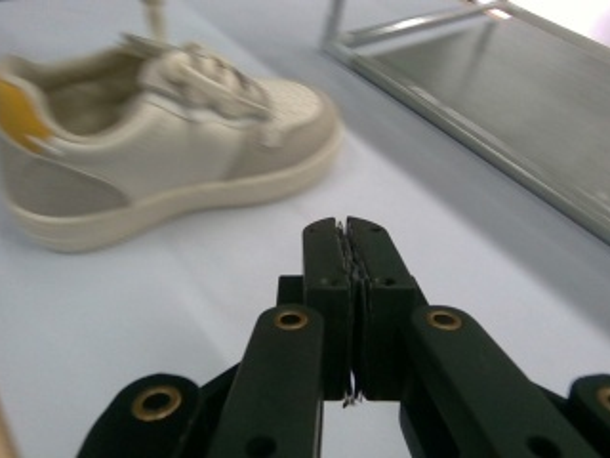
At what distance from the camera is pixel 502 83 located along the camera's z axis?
32.9cm

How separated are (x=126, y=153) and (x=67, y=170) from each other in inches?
0.84

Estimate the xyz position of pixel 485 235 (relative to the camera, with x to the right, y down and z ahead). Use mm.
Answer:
(96, 3, 220)

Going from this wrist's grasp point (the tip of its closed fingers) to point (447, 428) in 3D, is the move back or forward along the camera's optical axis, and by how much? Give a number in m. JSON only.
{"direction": "back", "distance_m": 0.056}

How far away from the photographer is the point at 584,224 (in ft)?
0.763

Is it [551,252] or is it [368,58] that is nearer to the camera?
[551,252]

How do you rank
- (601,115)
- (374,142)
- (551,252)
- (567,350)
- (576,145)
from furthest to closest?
(601,115) → (576,145) → (374,142) → (551,252) → (567,350)

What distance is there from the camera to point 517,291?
0.198 meters

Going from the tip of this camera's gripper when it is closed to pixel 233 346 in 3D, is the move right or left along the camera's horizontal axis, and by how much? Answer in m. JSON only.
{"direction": "left", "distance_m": 0.037}

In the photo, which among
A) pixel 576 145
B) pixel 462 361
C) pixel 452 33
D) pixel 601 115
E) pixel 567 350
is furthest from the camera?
pixel 452 33

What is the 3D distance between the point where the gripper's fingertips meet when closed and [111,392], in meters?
0.099

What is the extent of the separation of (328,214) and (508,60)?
0.845ft

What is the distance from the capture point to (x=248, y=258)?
0.627 ft

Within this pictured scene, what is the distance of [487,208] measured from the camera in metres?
0.234

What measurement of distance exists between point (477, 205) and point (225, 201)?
14.1cm

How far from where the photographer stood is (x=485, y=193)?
243 mm

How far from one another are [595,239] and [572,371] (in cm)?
9.1

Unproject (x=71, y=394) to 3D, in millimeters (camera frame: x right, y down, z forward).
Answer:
(-83, 58, 145)

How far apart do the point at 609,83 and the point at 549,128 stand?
0.382 feet

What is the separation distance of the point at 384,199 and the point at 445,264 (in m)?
0.049

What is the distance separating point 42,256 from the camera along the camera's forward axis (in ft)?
0.586

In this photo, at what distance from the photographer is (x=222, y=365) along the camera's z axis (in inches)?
6.21

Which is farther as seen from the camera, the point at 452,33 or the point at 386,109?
the point at 452,33

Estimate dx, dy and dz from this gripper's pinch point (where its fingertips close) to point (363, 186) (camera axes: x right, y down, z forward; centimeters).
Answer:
(2.4, -3.3, 12.1)

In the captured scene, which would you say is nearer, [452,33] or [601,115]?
[601,115]

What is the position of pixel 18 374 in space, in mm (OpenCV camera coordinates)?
(-103, 52, 147)

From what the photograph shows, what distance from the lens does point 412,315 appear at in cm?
7.3
